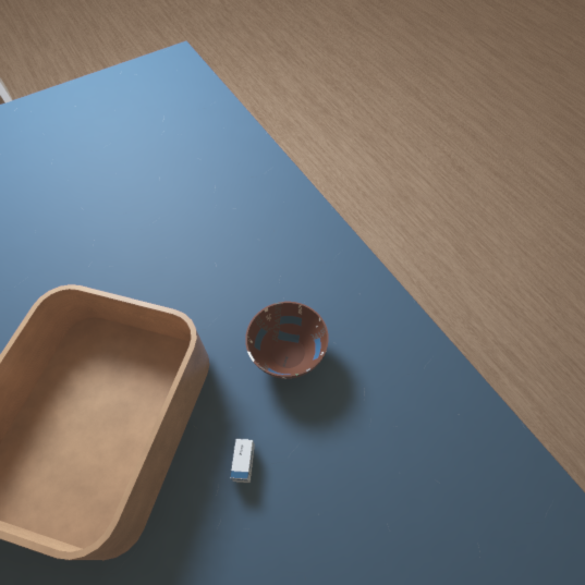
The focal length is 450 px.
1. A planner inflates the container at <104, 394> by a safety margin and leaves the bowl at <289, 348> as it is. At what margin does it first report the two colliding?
78 millimetres
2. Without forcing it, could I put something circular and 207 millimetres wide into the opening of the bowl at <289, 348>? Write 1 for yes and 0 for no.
0
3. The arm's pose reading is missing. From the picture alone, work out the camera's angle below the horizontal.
59°
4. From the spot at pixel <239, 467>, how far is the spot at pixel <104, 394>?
294 millimetres
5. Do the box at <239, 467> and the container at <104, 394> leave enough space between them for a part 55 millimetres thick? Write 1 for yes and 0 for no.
1
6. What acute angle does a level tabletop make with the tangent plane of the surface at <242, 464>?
0°
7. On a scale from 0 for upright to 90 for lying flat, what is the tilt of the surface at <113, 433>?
90°
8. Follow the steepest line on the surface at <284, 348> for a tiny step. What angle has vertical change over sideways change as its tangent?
0°
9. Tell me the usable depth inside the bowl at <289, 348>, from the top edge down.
69 millimetres
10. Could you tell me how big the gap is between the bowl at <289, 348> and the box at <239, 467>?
112 millimetres
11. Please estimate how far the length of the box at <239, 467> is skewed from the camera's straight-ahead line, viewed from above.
7°
